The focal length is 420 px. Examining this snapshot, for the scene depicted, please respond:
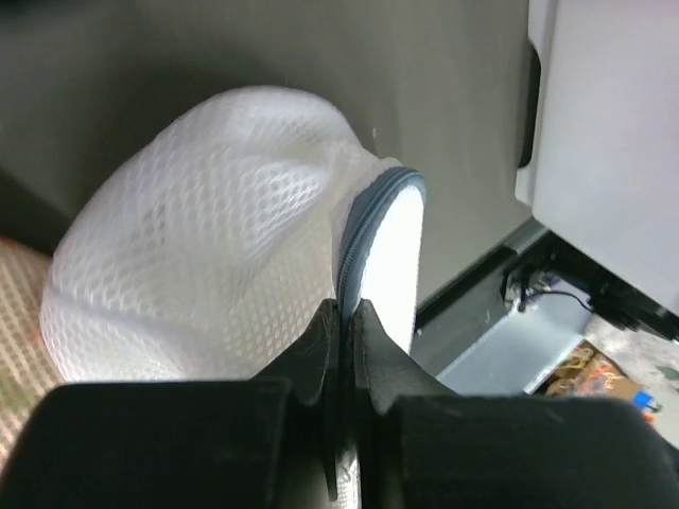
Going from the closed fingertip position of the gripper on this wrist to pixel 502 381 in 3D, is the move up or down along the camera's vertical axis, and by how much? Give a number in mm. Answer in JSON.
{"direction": "down", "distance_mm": 207}

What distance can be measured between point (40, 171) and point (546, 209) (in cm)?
35.6

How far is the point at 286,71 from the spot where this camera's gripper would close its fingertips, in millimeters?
112

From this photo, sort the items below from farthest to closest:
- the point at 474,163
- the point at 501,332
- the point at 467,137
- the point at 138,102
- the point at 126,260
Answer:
the point at 501,332 → the point at 474,163 → the point at 467,137 → the point at 138,102 → the point at 126,260

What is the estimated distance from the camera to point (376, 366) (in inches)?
3.38

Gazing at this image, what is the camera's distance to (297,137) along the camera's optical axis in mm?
153

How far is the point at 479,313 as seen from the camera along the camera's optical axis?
48.2cm

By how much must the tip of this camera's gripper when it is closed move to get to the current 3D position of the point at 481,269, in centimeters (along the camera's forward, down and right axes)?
(28.7, -0.4, 14.2)

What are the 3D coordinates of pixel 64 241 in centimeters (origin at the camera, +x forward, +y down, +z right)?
(13.4, -0.5, -9.2)

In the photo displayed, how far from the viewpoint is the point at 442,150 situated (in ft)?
0.94

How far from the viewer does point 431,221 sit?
0.33 m

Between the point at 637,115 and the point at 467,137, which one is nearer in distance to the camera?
the point at 637,115

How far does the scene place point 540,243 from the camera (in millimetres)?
480

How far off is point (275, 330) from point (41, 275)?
0.08 meters

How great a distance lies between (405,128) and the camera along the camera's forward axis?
0.830 feet

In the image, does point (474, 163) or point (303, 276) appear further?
point (474, 163)

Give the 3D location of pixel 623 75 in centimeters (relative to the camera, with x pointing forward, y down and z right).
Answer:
(23.5, -10.3, 16.0)

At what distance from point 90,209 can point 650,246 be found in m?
0.33

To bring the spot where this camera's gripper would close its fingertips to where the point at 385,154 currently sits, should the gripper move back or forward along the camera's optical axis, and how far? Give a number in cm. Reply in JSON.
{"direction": "forward", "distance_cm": 10.5}

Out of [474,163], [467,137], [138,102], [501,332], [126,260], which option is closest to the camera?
[126,260]

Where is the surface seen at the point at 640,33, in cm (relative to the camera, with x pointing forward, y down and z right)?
(21.7, -11.8, 15.6)

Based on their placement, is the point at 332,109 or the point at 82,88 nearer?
the point at 82,88

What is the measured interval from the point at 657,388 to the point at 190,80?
3.358 feet

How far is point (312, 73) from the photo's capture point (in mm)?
195

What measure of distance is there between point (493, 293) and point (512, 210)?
115 millimetres

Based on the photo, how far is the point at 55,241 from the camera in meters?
0.16

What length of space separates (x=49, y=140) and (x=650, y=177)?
312 millimetres
